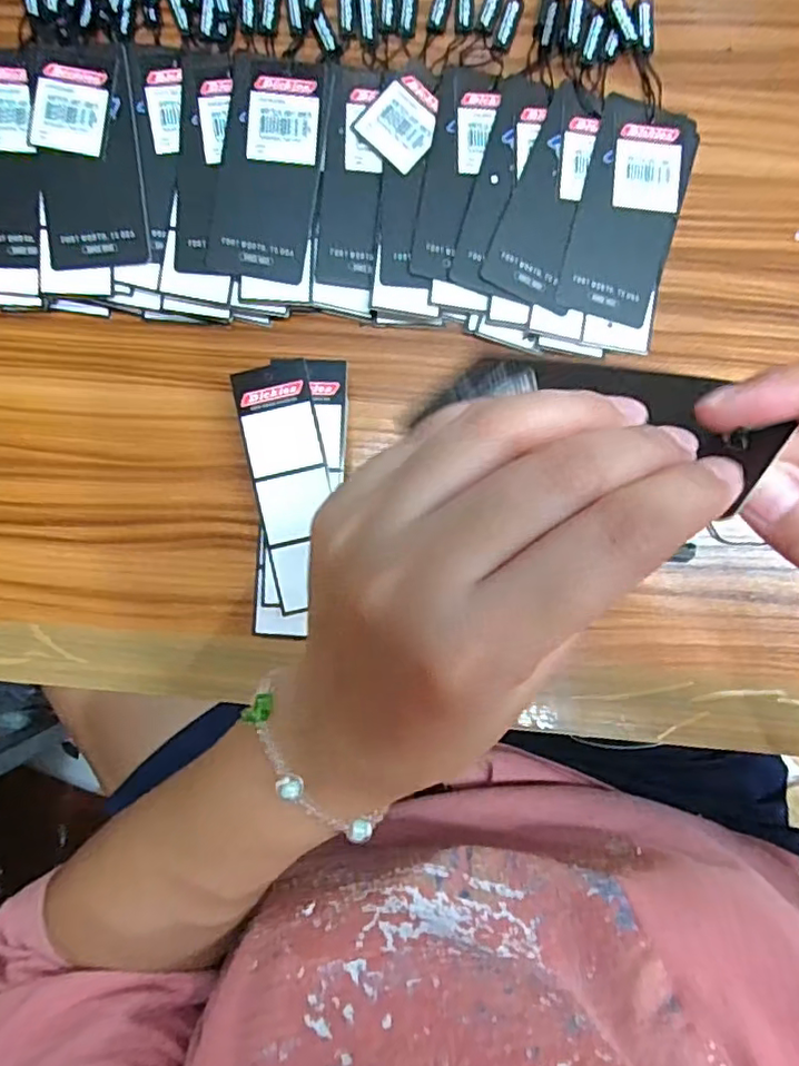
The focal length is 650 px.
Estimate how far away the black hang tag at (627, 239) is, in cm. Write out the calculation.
Opposite edges: (654, 108), (595, 345)
True size ≈ 12.5 cm
Size in pixels = √((654 - 595)² + (345 - 108)²) = 244 px
Depth = focal length × true size / size in pixels = 650 × 12.5 / 244 = 33.3 cm
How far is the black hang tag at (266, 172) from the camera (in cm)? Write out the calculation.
Opposite edges: (285, 63), (255, 278)
True size ≈ 10.9 cm
Size in pixels = √((285 - 255)² + (278 - 63)²) = 217 px
Depth = focal length × true size / size in pixels = 650 × 10.9 / 217 = 32.6 cm
